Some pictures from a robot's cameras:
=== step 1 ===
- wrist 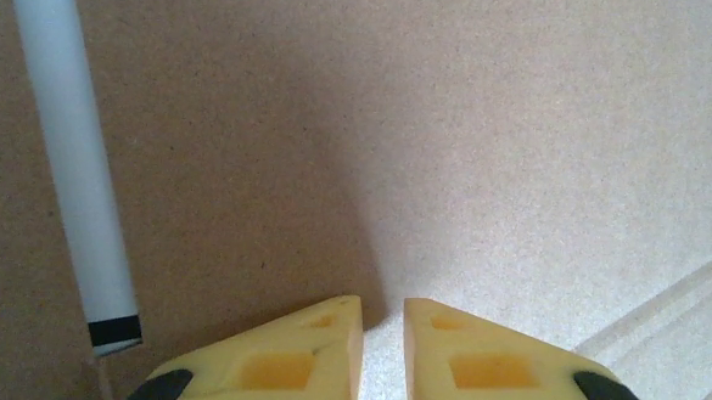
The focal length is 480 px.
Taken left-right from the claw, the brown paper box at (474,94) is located 2.1 centimetres to the right.
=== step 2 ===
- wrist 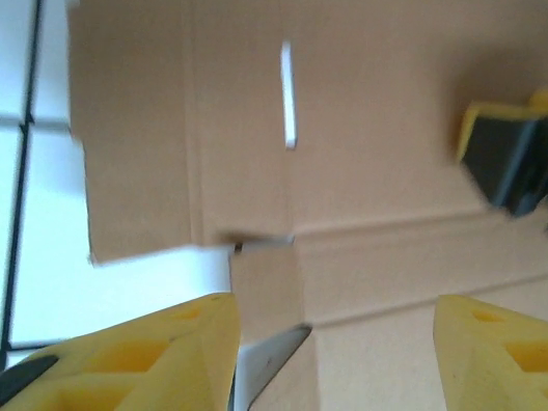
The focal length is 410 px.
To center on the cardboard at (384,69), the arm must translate right.
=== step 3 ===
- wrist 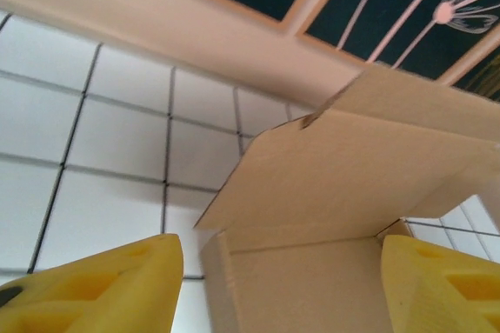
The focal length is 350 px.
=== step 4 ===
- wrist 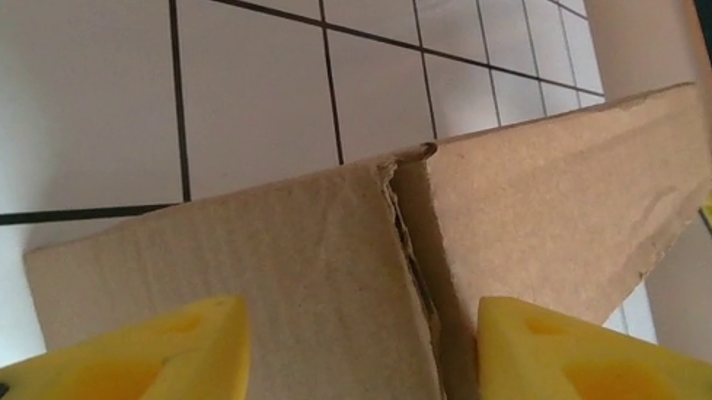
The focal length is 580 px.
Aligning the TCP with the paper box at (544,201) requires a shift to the right.
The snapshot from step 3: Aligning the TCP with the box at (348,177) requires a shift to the right.
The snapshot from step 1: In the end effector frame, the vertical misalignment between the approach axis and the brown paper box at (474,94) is 3.5 centimetres up.
